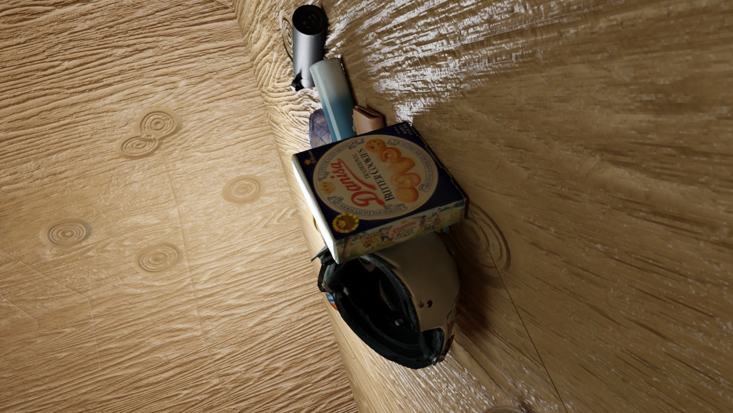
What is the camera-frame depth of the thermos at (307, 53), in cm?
113.5
